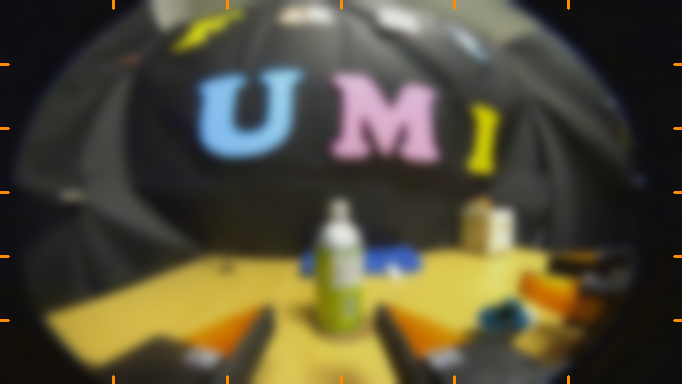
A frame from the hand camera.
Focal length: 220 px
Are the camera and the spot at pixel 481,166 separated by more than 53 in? no
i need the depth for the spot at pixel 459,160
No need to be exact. approximately 27 in
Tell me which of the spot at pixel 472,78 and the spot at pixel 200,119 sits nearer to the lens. the spot at pixel 200,119
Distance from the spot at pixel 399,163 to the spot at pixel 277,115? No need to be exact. approximately 16 in
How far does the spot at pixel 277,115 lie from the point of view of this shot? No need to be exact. approximately 22 in
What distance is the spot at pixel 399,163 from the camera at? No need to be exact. approximately 25 in
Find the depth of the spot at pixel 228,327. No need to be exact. approximately 3 in
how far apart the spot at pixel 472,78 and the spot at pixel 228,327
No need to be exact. approximately 42 in
